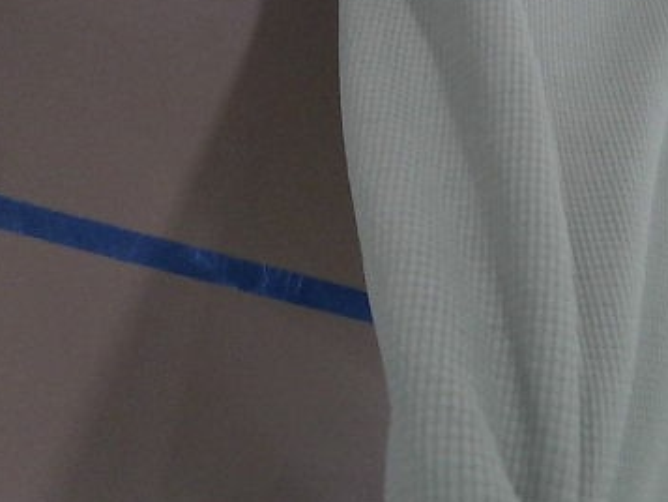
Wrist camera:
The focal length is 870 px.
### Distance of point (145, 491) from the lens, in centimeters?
approx. 29.2 cm

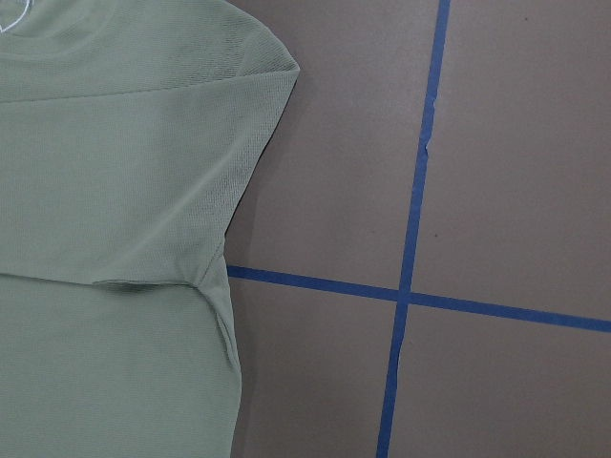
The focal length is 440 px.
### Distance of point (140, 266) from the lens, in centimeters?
approx. 38.1 cm

